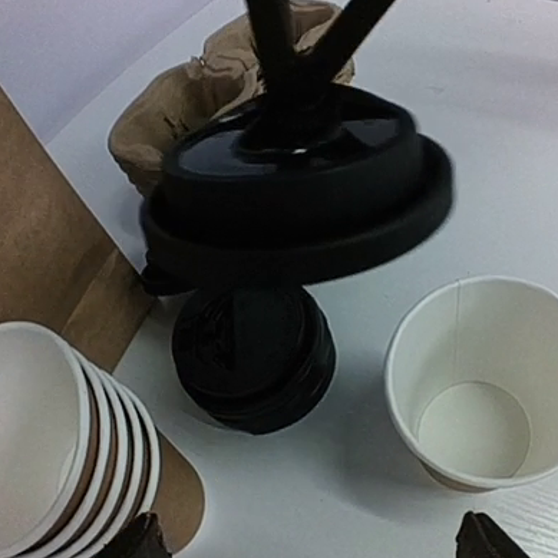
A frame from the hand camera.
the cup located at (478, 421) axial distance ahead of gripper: 5.4 in
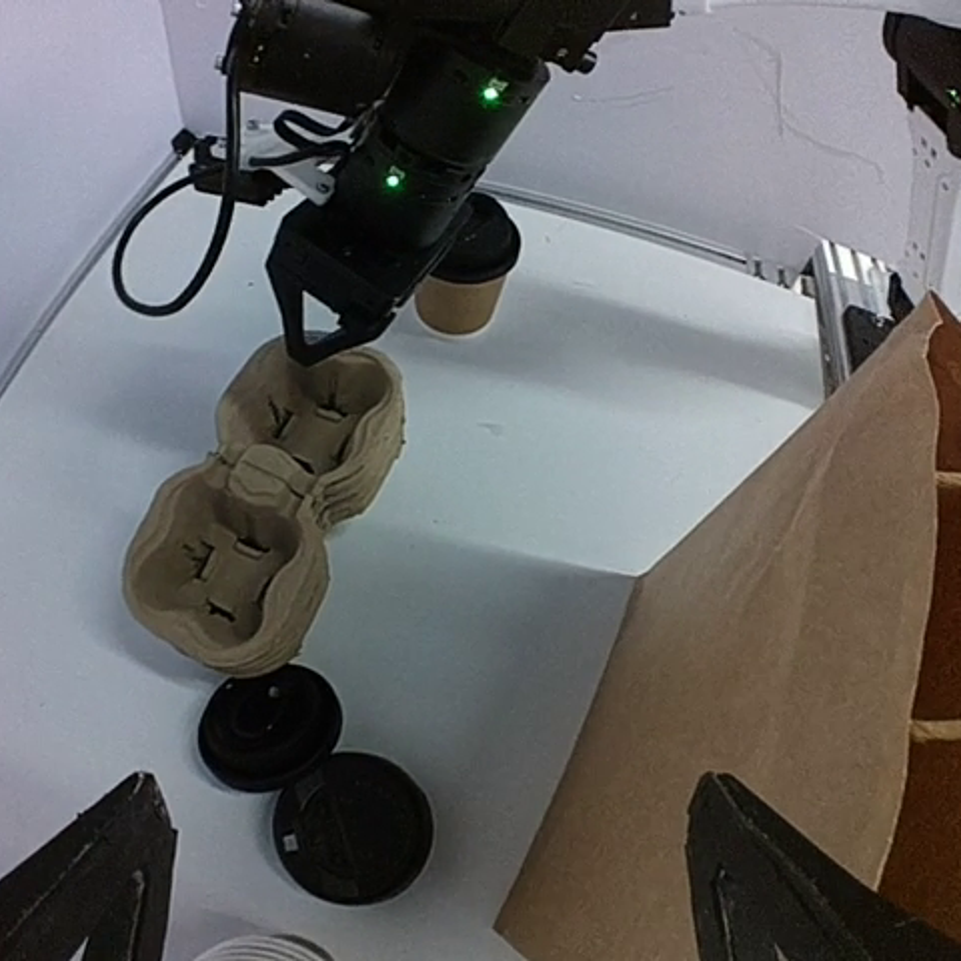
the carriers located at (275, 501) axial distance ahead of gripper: 10.5 in
